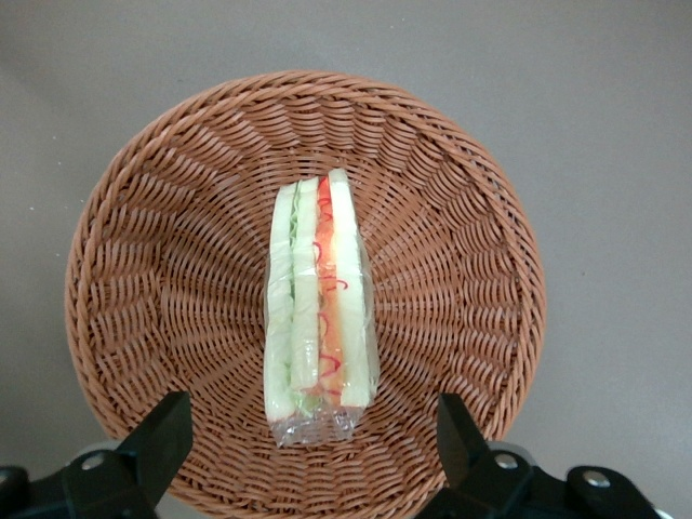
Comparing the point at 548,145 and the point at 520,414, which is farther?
the point at 520,414

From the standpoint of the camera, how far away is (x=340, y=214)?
0.24 meters

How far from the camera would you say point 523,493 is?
0.10 meters

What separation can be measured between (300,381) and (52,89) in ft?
0.88

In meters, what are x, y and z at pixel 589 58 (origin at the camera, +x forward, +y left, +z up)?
(0.290, -0.168, 0.144)

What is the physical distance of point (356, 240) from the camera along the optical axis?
0.752 feet

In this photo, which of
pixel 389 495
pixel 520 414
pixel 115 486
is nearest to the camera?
pixel 115 486

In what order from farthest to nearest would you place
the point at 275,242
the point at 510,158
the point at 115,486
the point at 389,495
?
the point at 510,158 → the point at 389,495 → the point at 275,242 → the point at 115,486

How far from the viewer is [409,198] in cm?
28.8

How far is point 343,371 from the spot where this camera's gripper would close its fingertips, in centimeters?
2.6

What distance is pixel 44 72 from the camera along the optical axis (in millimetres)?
284

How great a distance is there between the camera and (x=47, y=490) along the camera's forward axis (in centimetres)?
10.0

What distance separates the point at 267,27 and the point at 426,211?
0.17 metres

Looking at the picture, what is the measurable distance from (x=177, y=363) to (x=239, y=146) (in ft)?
0.53

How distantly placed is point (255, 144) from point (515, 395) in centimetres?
23.0

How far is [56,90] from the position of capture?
0.28 m

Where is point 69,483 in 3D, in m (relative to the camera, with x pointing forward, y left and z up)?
(0.097, 0.065, -0.051)

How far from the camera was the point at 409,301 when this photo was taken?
29.2 centimetres

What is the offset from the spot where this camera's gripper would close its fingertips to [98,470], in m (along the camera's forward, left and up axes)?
(-0.063, 0.048, 0.003)

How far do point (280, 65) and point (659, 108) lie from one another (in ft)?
0.88

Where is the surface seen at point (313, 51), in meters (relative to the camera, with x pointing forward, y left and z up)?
(0.286, 0.025, 0.147)

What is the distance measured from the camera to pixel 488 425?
26.4cm

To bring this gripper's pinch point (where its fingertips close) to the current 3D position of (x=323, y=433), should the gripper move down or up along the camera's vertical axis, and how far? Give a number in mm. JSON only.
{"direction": "down", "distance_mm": 23}

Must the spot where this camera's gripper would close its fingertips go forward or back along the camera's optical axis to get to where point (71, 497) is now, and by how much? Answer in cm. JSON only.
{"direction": "back", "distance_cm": 7.2}

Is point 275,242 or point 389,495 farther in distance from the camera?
point 389,495

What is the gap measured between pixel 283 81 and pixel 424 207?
0.12 meters

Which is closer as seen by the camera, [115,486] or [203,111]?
[115,486]
